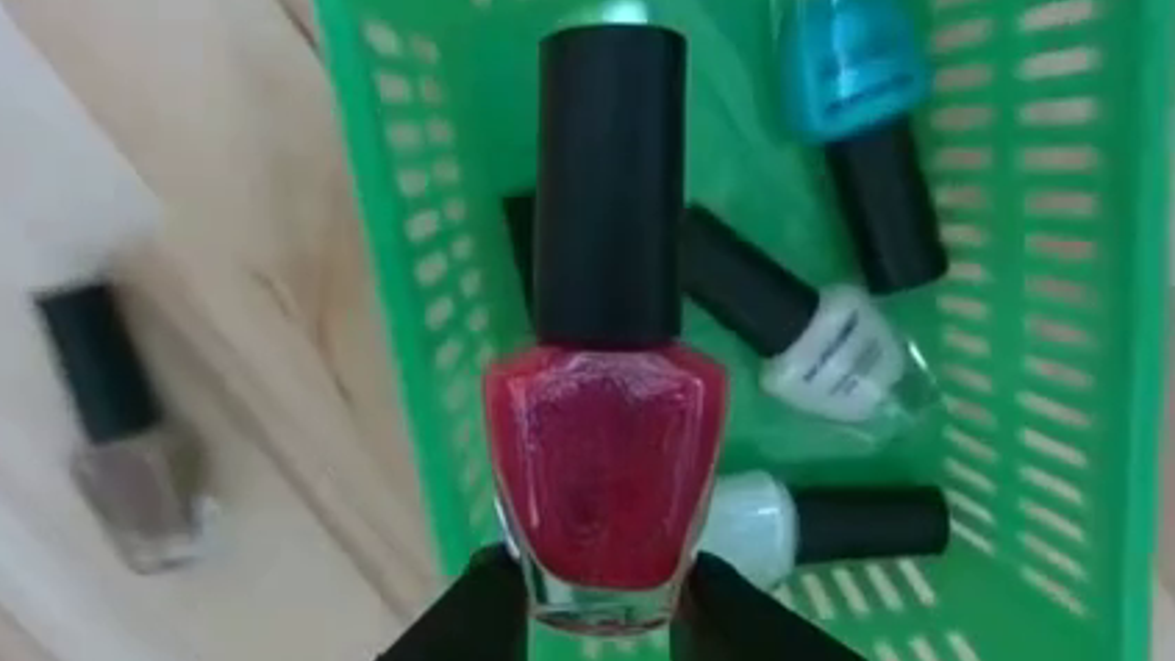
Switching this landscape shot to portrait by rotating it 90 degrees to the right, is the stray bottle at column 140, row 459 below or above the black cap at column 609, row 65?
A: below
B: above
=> B
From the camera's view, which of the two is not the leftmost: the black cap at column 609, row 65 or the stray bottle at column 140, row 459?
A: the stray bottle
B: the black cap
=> B
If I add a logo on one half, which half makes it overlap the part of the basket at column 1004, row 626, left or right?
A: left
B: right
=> B
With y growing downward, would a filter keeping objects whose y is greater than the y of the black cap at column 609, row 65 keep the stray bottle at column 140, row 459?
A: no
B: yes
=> B
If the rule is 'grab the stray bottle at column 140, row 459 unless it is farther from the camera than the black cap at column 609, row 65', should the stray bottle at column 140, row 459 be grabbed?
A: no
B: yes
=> A
